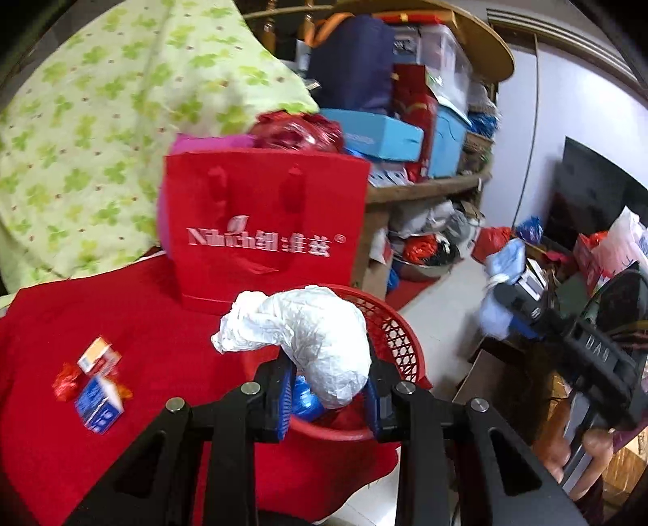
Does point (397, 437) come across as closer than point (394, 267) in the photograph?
Yes

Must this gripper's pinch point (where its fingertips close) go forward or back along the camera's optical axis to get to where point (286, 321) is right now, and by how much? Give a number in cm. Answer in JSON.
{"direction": "back", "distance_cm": 3.5}

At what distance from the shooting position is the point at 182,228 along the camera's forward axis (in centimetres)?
40.7

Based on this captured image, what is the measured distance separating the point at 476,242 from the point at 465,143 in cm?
91.9

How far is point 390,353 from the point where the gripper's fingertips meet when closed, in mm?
290

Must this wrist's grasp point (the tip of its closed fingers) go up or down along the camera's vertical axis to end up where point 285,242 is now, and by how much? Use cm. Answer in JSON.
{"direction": "up", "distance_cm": 9.6}

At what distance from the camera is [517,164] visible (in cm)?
154.5

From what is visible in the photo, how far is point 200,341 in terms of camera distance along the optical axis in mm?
449

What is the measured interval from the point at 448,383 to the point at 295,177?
96.5 cm

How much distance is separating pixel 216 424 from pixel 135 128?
1121 millimetres

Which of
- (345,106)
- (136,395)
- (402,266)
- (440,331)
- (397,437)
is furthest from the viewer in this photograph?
(402,266)

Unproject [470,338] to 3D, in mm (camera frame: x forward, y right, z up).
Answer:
(1090, 752, -313)

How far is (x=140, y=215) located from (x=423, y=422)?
107.3 centimetres

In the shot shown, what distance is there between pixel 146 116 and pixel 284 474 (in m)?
1.05

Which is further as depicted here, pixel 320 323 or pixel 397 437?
pixel 320 323

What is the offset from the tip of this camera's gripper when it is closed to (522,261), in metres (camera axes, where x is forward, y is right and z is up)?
(0.029, 0.166, 0.048)

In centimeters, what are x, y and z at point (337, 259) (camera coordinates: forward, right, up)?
(44.1, 2.4, 3.3)

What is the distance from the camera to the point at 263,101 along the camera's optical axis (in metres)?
0.52

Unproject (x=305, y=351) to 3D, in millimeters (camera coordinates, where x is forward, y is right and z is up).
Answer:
(90, -7, -28)

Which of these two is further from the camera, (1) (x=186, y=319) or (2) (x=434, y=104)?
(2) (x=434, y=104)

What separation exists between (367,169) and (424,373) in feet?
1.02

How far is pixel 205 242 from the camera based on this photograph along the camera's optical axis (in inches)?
16.57

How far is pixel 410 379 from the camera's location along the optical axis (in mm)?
315

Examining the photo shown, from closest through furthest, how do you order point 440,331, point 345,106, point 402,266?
point 345,106 < point 440,331 < point 402,266

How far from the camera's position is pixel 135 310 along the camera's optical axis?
0.49 metres

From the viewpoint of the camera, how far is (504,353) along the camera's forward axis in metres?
0.77

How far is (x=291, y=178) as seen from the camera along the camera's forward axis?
0.35 meters
